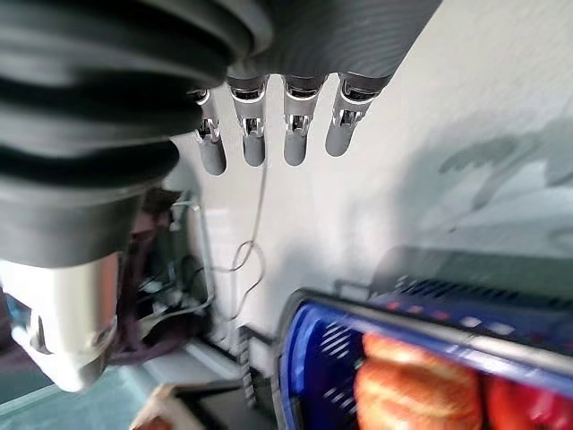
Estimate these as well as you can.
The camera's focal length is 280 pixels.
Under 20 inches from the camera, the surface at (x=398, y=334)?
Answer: Yes.
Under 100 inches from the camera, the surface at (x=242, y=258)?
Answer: Yes.
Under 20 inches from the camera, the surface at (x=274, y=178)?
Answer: No.
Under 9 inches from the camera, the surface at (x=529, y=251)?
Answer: No.
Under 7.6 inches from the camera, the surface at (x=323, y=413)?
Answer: No.
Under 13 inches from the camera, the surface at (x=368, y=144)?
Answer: No.
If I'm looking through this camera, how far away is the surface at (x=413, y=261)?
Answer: 23.6 inches.
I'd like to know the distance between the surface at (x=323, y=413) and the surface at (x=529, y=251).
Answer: About 16.6 inches, straight-line.
